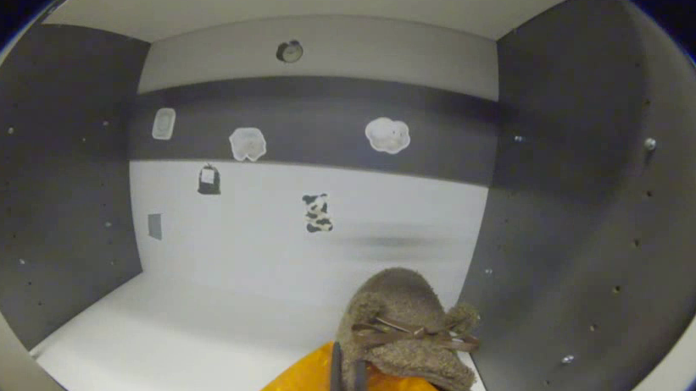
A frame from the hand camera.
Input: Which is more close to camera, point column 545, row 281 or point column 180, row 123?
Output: point column 545, row 281
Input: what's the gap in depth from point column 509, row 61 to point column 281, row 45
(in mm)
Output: roughly 39 millimeters
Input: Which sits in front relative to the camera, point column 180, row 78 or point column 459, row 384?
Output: point column 459, row 384
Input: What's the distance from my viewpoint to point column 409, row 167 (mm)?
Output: roughly 306 millimeters
